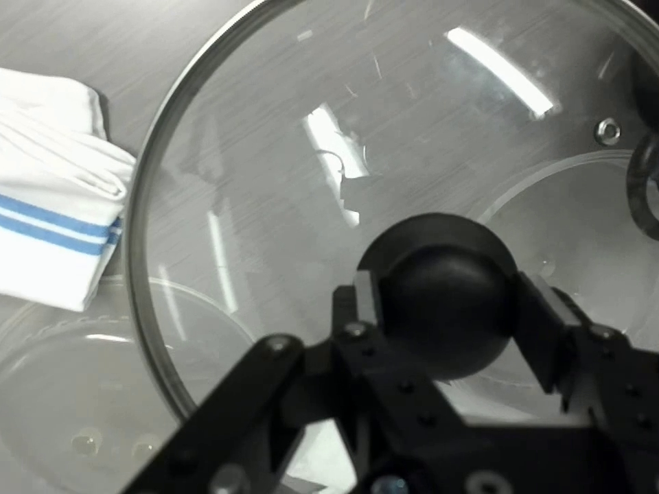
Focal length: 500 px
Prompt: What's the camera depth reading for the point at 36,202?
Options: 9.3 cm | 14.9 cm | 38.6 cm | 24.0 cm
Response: 38.6 cm

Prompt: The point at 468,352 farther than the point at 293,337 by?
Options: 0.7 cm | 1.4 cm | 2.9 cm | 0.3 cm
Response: 2.9 cm

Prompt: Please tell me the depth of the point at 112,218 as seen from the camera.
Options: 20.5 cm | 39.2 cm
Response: 39.2 cm

